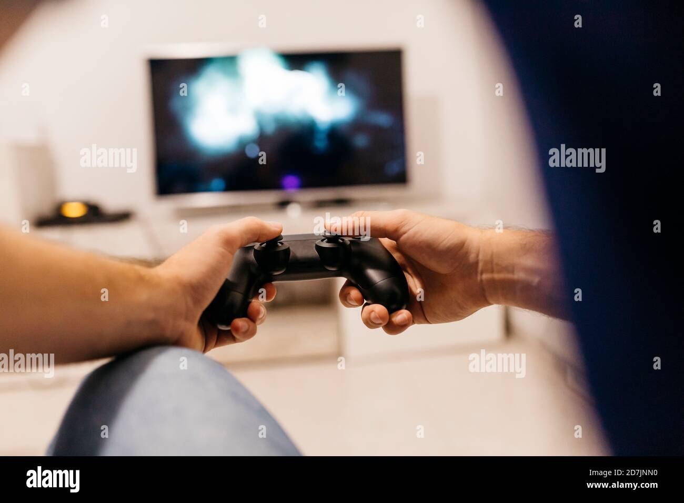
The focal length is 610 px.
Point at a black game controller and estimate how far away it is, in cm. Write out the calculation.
Location: (310, 266)
Endpoints: (223, 281), (397, 263)
Size in the image = sqrt((397 - 223)^2 + (281 - 263)^2) = 175 px
True size ≈ 15.5 cm
Distance = focal length * true size / size in the image = 610 * 15.5 / 175 = 54.0 cm
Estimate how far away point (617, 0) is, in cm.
54.8
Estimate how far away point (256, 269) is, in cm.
52.8
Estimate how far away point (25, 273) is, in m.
0.389
